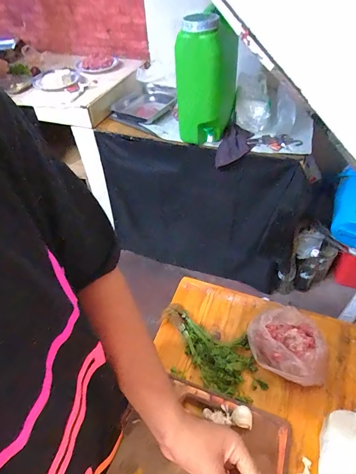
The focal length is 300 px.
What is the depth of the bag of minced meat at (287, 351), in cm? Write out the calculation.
Endpoints: (249, 346), (327, 346)
True size ≈ 16.2 cm
Apparent size = 327 - 249 = 78 px
Depth = focal length × true size / apparent size = 300 × 16.2 / 78 = 62.3 cm
